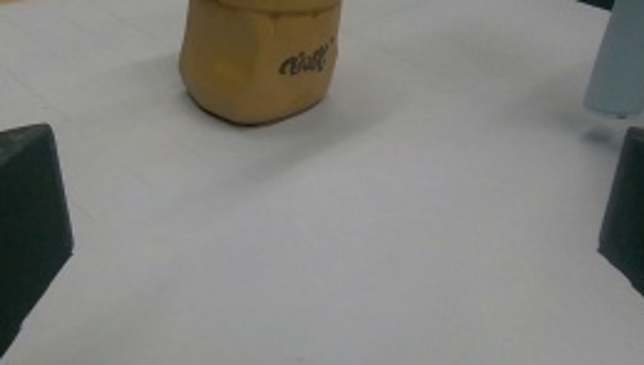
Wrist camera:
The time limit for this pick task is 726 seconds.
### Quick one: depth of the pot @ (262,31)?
245 millimeters

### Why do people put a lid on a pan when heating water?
A lid keeps the heat in, so the water boils sooner.

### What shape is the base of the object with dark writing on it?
Roughly square with rounded corners

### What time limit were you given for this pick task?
726 seconds

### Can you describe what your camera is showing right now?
Between two dark gripper fingers I see a white surface with a tan container bearing dark lettering and part of a pale blue object at the right.

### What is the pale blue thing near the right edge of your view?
It's a smooth object with a rounded end, only partly in view, so I can't tell exactly what it is.

